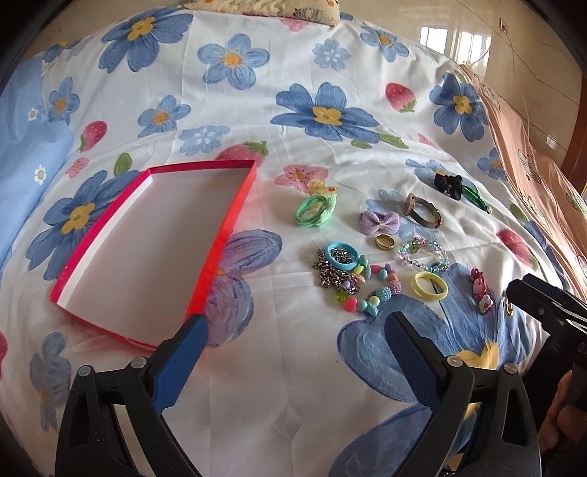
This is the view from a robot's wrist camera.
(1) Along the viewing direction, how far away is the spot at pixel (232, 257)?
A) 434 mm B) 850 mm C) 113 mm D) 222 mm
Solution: D) 222 mm
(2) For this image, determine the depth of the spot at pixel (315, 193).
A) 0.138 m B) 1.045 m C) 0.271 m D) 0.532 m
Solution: C) 0.271 m
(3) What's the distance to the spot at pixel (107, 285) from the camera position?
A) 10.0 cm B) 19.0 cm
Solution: B) 19.0 cm
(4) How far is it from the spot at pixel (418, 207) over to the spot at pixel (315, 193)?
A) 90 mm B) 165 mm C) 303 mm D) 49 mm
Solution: B) 165 mm
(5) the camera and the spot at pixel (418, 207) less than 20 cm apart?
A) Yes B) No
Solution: B) No
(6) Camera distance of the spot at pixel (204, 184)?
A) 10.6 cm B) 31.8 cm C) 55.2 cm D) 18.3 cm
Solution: B) 31.8 cm
